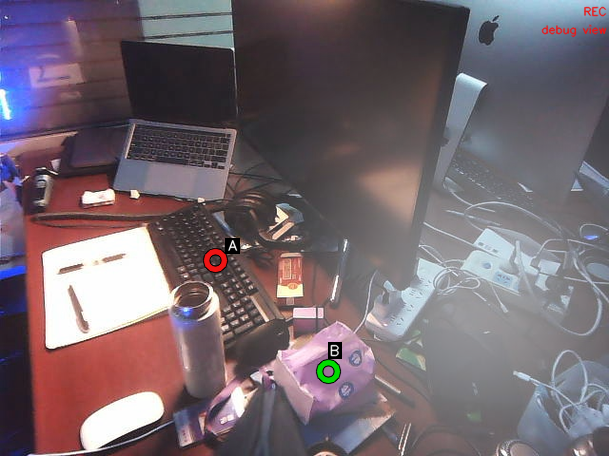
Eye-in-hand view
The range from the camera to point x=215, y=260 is 914 mm.
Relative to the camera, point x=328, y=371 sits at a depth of 642 mm.
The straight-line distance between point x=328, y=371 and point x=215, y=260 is 382 mm.
